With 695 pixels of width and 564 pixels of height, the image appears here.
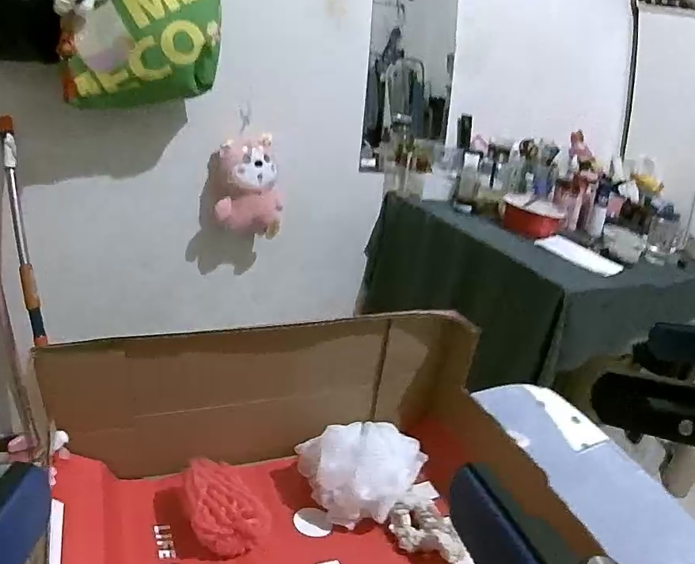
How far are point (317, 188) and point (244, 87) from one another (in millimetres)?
342

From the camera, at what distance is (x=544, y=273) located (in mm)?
932

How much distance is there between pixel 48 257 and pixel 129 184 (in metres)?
0.28

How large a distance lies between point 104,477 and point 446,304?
3.187ft

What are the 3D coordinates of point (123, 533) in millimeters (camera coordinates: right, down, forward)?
(-162, 190, 301)

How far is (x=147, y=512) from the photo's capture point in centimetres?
32.9

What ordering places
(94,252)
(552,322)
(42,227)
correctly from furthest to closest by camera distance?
(94,252), (42,227), (552,322)

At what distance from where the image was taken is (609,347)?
1.03 metres

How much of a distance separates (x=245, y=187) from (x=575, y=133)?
1324mm

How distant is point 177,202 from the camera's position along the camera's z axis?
1.15 metres

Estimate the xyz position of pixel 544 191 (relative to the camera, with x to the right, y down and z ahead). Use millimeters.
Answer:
(621, -287, 1414)

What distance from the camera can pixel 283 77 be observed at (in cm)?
114.9

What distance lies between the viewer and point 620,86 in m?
1.73

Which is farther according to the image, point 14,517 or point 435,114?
point 435,114

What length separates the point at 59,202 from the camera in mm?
1000

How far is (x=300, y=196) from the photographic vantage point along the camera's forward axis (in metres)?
1.30

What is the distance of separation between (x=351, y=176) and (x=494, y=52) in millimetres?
658

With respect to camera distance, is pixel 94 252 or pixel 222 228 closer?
pixel 94 252

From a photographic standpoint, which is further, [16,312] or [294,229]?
[294,229]

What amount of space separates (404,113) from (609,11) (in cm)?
116.0

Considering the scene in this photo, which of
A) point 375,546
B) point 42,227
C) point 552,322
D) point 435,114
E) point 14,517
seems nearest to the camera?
point 14,517

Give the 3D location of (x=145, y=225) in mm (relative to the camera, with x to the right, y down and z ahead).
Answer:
(-496, -149, 1129)

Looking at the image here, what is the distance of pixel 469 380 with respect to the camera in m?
1.13
